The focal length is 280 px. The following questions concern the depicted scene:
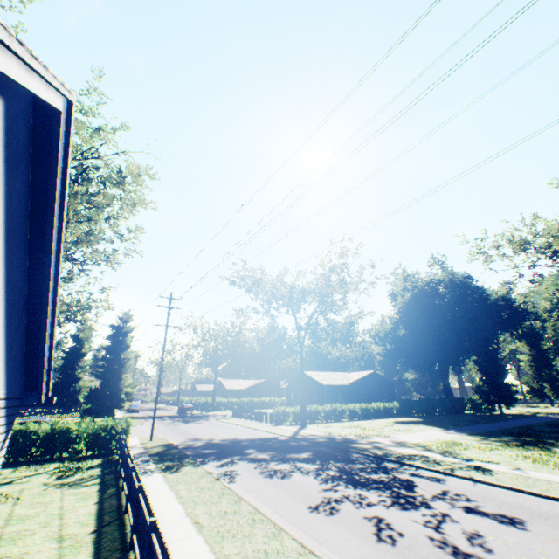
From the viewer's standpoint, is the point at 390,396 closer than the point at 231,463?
No

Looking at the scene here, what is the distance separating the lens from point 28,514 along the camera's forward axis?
28.5 feet

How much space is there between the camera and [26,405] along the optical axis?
59250 millimetres

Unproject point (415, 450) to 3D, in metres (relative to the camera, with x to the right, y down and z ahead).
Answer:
(8.19, 10.29, 16.84)

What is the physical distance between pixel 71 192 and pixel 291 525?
23.3 meters

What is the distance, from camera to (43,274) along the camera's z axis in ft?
18.2

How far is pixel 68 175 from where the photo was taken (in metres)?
4.88

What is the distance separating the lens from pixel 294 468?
44.2 ft

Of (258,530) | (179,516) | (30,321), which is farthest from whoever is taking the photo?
(179,516)

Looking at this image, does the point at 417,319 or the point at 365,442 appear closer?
the point at 365,442

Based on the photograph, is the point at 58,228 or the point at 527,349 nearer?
the point at 58,228

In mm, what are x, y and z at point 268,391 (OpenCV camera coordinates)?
(-2795, 28737, 71562)

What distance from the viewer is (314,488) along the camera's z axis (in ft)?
34.9

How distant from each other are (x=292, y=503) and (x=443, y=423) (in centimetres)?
3002

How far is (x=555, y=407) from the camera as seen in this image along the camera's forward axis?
185ft

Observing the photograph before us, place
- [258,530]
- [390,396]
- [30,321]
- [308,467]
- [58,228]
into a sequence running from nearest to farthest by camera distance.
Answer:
1. [58,228]
2. [30,321]
3. [258,530]
4. [308,467]
5. [390,396]

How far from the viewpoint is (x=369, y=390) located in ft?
152

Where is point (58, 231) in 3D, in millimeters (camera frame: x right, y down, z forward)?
(-4153, -893, 5242)

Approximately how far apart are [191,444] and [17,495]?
37.4ft

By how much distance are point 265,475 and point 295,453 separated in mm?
4900

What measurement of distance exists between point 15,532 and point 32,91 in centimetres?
1085

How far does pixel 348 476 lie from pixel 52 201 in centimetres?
1409

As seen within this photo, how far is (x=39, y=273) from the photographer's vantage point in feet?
18.1
